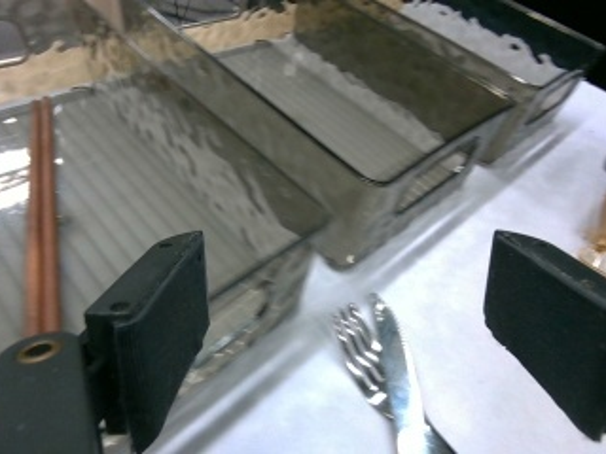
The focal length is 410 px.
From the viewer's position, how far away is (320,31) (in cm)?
37.3

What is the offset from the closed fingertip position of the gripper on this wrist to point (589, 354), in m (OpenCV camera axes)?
(0.037, 0.014, -0.045)

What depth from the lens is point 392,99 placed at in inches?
13.57

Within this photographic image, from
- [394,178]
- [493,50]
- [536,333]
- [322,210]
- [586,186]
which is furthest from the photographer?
[493,50]

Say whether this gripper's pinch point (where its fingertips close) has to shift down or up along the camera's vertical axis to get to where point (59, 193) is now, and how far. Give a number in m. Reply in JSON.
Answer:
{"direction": "up", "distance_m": 0.028}

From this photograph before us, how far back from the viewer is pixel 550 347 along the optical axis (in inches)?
3.06

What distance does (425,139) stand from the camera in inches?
13.31

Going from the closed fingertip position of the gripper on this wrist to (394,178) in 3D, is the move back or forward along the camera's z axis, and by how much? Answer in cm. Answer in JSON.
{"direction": "forward", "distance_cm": 8.7}

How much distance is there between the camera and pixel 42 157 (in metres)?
0.267

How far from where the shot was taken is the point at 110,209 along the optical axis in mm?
256

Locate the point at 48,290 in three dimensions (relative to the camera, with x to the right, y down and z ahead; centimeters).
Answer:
(-12.7, 3.2, 20.7)

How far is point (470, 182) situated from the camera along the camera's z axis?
1.085 feet

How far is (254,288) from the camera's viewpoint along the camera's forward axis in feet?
0.534

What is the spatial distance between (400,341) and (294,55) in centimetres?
30.5

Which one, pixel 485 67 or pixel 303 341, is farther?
pixel 485 67

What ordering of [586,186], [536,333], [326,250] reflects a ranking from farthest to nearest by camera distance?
[586,186], [326,250], [536,333]

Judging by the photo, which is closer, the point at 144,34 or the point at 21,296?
the point at 21,296

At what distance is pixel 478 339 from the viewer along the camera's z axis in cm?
23.6

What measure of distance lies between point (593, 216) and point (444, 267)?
16.0 cm

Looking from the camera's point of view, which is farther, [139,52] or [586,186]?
[586,186]

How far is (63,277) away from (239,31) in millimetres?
292

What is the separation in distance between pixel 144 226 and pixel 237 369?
106 millimetres

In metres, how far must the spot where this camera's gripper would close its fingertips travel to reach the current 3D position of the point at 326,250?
0.136

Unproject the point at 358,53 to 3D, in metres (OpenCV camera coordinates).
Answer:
(0.048, -0.148, 0.350)

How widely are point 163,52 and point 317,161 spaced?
0.492 feet

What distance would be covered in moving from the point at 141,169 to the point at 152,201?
0.102ft

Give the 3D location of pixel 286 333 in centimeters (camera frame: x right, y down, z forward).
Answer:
(-0.8, 5.7, 22.1)
